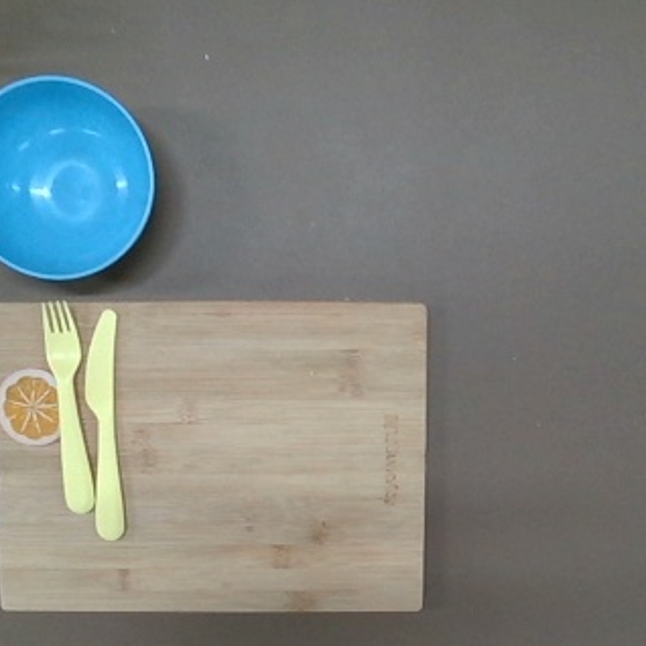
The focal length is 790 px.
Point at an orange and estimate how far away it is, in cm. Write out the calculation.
Location: (27, 395)
Endpoints: (26, 370), (26, 443)
Size in the image = 443 − 370 = 73 px
Physical size ≈ 5.5 cm
Distance = focal length × physical size ÷ size in the image = 790 × 5.5 ÷ 73 = 59.5 cm
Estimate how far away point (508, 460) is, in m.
0.609
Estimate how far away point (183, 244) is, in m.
0.584
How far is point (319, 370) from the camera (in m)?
0.587
